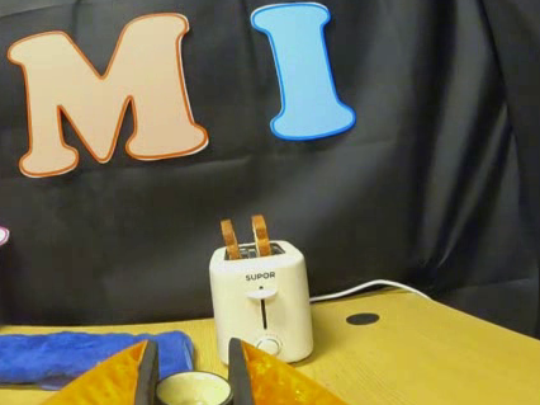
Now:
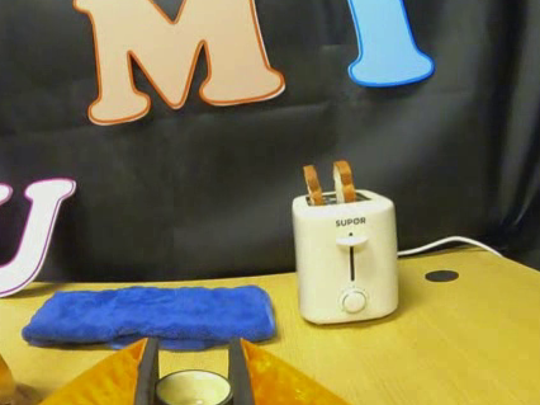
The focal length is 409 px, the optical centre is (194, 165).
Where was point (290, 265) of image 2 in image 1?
[210, 313]
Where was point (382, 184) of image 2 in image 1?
[303, 233]
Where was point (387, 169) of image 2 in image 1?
[308, 218]
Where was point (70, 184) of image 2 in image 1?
[3, 232]
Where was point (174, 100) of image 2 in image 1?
[101, 155]
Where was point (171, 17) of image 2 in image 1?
[100, 71]
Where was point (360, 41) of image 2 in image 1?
[283, 95]
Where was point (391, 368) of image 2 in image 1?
out of view
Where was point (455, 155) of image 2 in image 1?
[376, 202]
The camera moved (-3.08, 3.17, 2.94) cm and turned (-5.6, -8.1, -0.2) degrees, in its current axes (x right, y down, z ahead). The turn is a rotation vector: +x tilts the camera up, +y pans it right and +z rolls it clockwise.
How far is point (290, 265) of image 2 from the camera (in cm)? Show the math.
Match in image 1: (210, 313)
Lens distortion: too large to triangulate
Depth ≈ 71.4 cm
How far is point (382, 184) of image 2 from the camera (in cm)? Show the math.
Match in image 1: (303, 233)
Lens distortion: too large to triangulate
Depth ≈ 65.1 cm
